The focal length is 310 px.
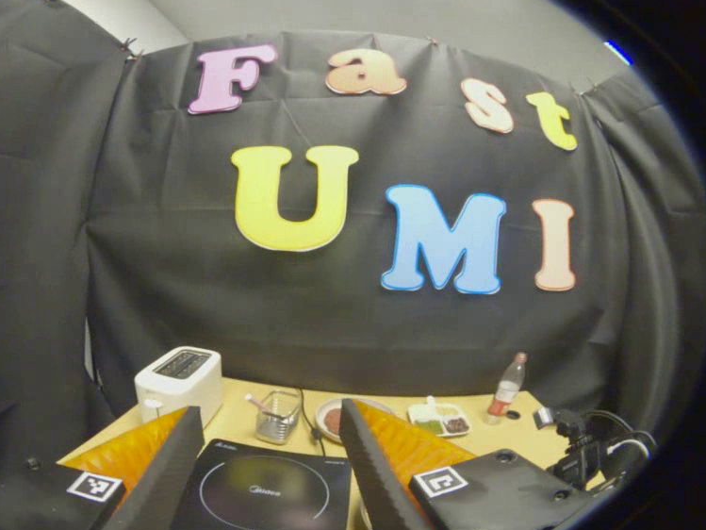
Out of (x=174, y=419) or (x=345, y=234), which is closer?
(x=174, y=419)

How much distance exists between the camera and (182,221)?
767 millimetres

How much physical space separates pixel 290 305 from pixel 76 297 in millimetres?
665

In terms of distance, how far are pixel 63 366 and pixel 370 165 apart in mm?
1133

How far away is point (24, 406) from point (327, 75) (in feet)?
4.761

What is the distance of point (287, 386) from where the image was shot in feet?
2.781

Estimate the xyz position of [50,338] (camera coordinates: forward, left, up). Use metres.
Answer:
(0.488, 0.810, -0.232)

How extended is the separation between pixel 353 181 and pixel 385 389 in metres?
0.690

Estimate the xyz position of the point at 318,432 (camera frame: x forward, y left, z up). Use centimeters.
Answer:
(58.4, 5.2, -42.6)

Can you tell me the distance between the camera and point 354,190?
0.809 m

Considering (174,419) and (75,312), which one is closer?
(174,419)

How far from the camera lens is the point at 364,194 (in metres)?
0.812

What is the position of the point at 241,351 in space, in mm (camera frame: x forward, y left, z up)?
(827, 324, -298)

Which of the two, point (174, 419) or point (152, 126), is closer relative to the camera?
point (174, 419)

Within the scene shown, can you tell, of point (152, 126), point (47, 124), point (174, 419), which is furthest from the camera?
point (152, 126)

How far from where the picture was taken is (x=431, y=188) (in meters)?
0.819

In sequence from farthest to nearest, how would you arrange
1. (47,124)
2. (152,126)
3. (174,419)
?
(152,126) → (47,124) → (174,419)

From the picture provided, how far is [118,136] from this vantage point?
686mm

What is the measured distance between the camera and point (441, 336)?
843mm

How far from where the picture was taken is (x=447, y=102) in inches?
31.70

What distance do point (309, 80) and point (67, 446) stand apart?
1563 millimetres

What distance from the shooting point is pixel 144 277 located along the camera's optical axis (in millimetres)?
763

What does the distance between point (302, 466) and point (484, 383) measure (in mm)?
671
